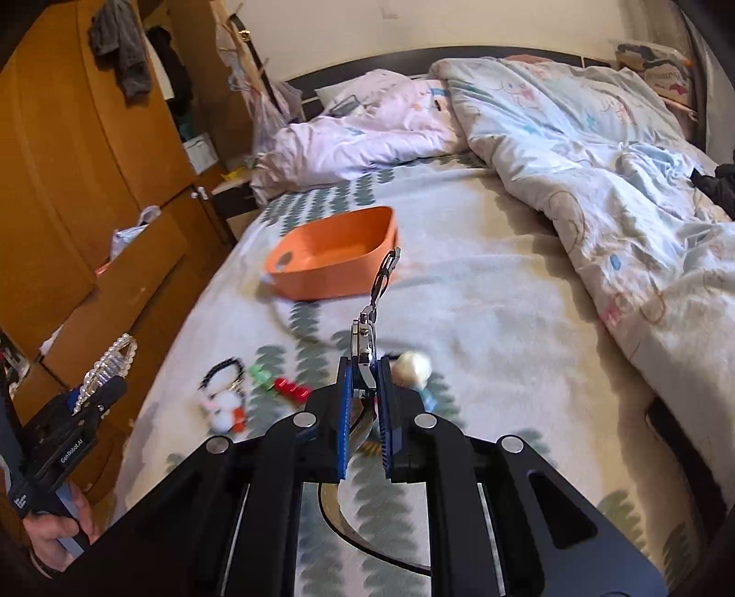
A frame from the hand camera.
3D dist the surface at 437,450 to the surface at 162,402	0.437 meters
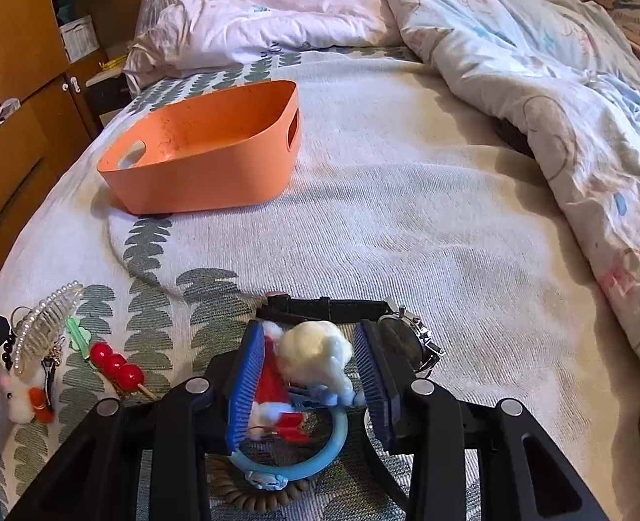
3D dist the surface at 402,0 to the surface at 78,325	0.860 meters
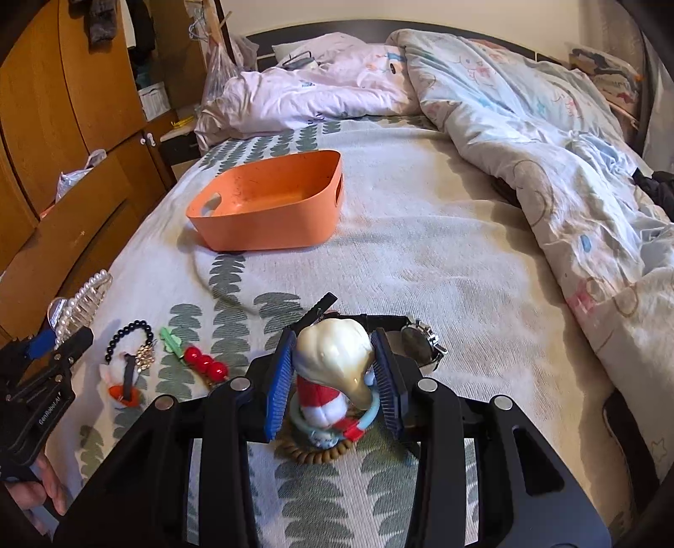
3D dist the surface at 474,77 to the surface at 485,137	0.494 meters
